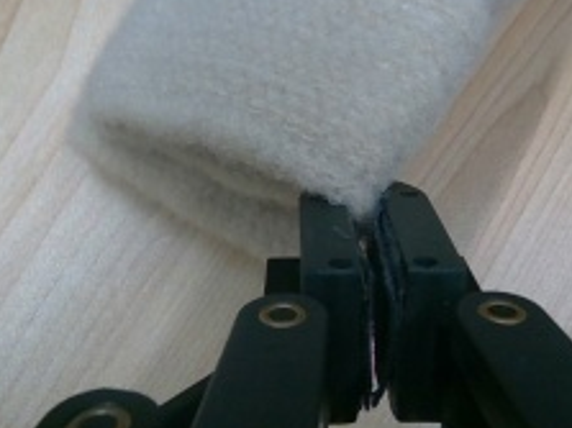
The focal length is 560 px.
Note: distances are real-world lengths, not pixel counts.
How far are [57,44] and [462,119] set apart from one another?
0.111 metres

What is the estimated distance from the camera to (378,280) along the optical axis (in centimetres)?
9.4

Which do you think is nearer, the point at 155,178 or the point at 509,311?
the point at 509,311

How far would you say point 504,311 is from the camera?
75 mm

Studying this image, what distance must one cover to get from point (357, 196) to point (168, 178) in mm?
55

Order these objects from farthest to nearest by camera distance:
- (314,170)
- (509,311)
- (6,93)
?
1. (6,93)
2. (314,170)
3. (509,311)

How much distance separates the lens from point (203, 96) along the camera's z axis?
12.9 centimetres

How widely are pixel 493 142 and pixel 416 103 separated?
0.166 feet

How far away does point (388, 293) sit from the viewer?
0.288ft

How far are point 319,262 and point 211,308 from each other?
5.7 cm

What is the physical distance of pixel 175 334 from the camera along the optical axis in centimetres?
13.3

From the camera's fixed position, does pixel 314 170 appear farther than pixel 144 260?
No

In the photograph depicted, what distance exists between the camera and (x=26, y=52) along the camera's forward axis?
154 millimetres

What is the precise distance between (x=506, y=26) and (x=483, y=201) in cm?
5.3

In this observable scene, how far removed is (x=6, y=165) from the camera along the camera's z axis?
0.145 m

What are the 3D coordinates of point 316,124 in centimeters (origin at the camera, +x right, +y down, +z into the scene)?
(0.6, -1.7, 10.6)

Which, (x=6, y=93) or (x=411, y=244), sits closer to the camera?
(x=411, y=244)

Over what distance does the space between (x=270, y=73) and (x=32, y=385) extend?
0.295 ft

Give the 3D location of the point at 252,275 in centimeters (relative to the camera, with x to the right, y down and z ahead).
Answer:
(-0.8, 1.5, 13.4)

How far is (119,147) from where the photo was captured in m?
0.143

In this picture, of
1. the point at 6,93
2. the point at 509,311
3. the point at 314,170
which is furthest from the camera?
the point at 6,93

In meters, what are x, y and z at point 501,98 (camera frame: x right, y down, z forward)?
(0.059, -0.032, 0.150)

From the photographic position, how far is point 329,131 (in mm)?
105
